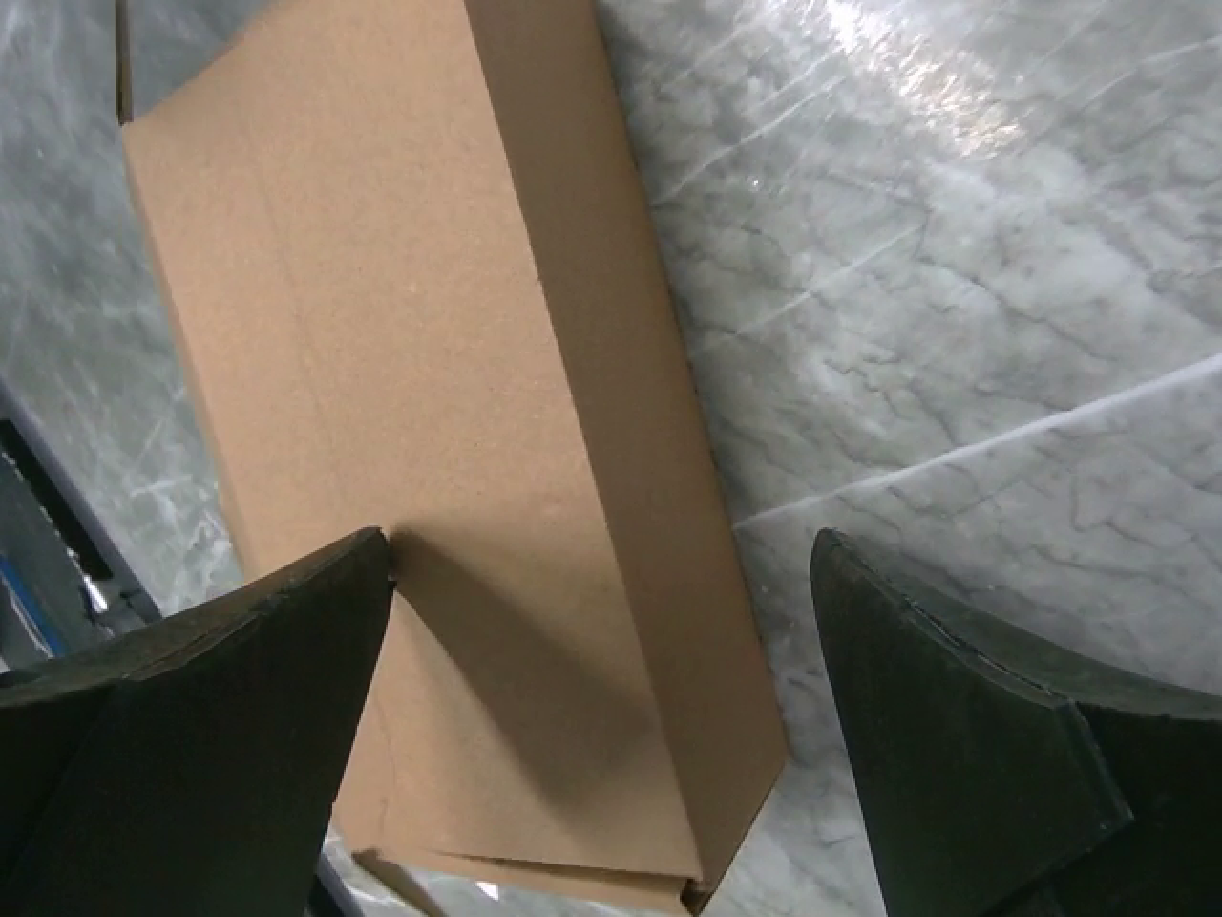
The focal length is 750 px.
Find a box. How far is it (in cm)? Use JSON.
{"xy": [392, 199], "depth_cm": 13.3}
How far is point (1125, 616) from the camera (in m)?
0.135
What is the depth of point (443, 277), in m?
0.131
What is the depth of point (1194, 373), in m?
0.123
